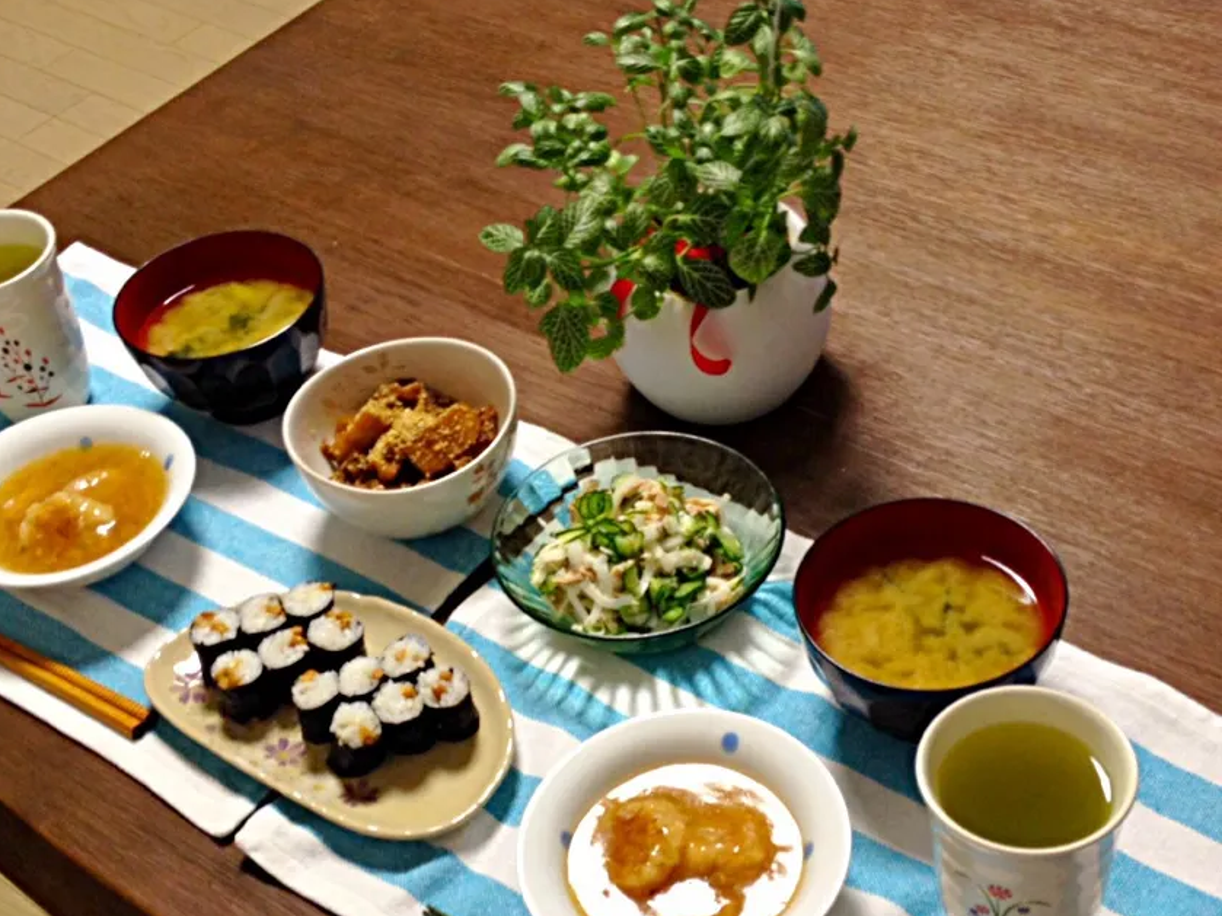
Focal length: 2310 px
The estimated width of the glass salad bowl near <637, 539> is 12.8 cm.
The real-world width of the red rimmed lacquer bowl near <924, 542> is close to 10.8 cm.
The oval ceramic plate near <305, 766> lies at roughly 98.0 cm from the camera.
